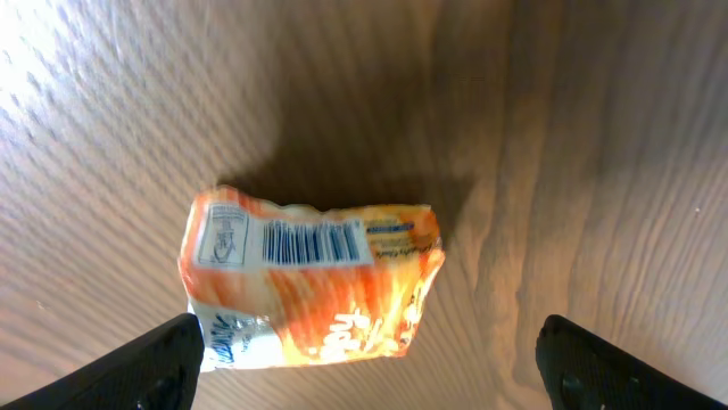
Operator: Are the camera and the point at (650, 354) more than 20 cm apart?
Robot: Yes.
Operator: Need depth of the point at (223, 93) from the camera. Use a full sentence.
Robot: From the viewpoint of this photo, the point at (223, 93) is 8.7 cm away.
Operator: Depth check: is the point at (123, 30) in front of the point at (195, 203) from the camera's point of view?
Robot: Yes.
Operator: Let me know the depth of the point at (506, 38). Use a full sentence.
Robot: The distance from the camera to the point at (506, 38) comes out to 9.0 cm.
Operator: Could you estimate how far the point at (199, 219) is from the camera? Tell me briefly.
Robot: The depth of the point at (199, 219) is 9.8 cm.
